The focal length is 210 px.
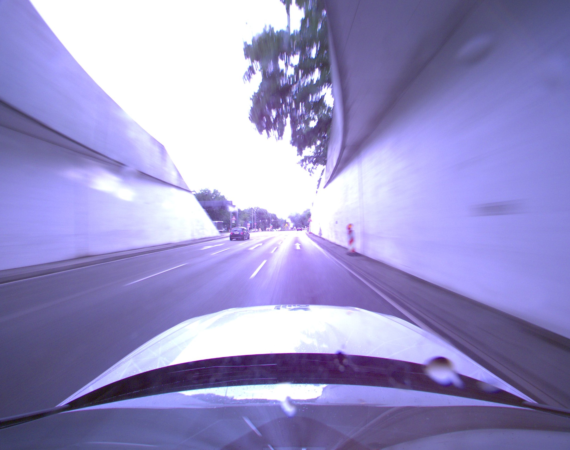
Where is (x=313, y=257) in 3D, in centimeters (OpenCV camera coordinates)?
(118, 159, 1016)

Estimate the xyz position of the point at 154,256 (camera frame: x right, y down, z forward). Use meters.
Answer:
(-6.32, 1.54, 10.00)

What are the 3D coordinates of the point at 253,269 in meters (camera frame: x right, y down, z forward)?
(-1.22, 1.53, 7.25)

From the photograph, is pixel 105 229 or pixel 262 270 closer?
pixel 262 270

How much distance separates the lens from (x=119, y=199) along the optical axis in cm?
1215

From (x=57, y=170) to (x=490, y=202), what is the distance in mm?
14139

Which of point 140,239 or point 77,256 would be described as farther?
point 140,239

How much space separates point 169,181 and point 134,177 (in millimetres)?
3831

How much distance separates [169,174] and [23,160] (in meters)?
9.41

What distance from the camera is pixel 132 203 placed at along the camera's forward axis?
1310cm

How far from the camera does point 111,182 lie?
11.6 metres

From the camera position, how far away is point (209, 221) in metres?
26.0

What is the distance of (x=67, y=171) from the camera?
9.29 m

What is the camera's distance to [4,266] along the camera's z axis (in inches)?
272

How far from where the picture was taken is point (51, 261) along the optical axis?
7.70 meters

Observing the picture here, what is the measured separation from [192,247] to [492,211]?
14.7 meters

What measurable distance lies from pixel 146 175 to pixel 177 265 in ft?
32.7

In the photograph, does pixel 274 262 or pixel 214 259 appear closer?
pixel 274 262

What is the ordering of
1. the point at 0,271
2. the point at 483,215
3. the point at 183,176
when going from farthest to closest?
1. the point at 183,176
2. the point at 0,271
3. the point at 483,215

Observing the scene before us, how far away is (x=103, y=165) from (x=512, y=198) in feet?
51.0

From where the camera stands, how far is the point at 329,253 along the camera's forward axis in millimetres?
11575

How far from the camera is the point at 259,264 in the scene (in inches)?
319

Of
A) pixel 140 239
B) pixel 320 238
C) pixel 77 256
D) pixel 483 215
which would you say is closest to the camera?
pixel 483 215
